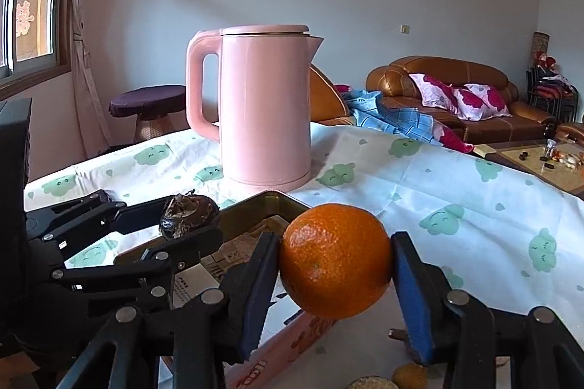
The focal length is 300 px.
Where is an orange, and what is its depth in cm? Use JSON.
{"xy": [335, 251], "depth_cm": 10.4}
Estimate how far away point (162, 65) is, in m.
2.05
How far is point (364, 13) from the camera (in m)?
2.54
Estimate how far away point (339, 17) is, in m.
2.47
